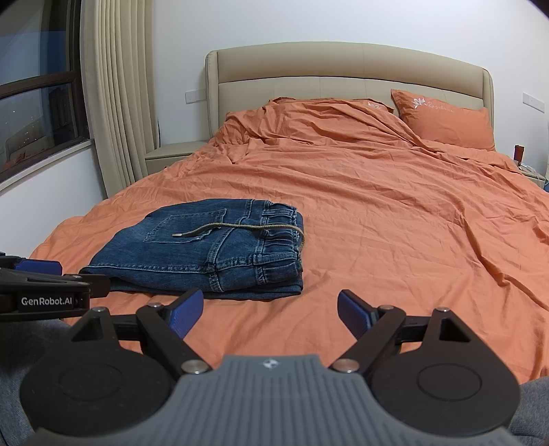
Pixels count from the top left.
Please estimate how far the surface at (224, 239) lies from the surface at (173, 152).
approx. 1372 mm
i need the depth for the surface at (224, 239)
approx. 356 mm
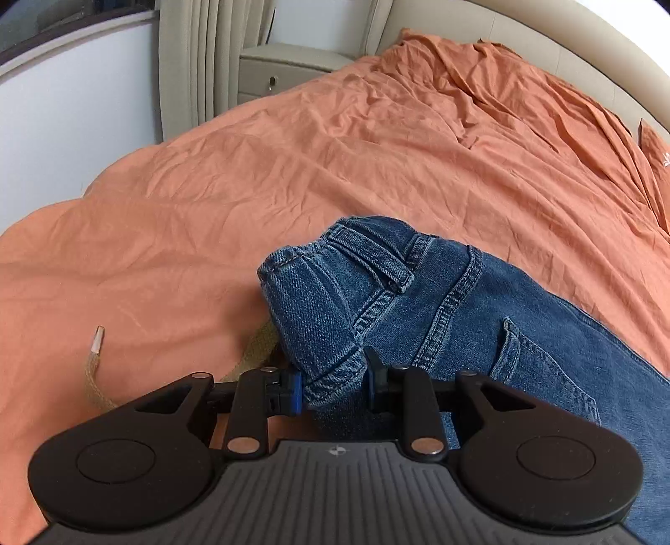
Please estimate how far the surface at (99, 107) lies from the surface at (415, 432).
approx. 1085 mm
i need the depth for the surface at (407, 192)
approx. 274 mm
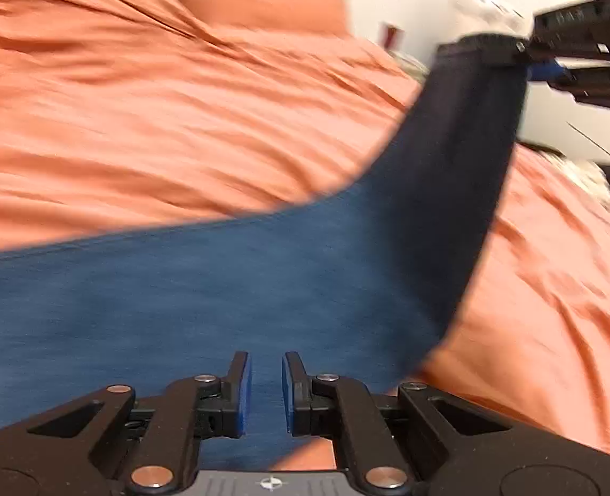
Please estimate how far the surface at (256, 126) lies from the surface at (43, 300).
approx. 376 mm
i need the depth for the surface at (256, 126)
approx. 530 mm
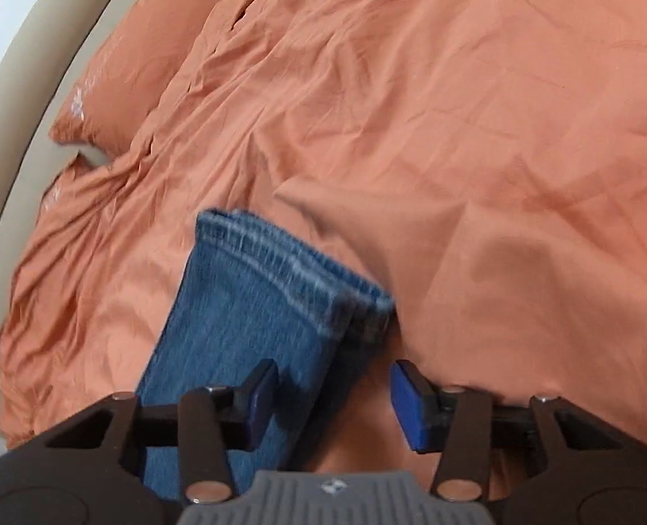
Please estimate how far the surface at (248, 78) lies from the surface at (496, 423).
approx. 372 mm
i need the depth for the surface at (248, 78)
approx. 371 mm
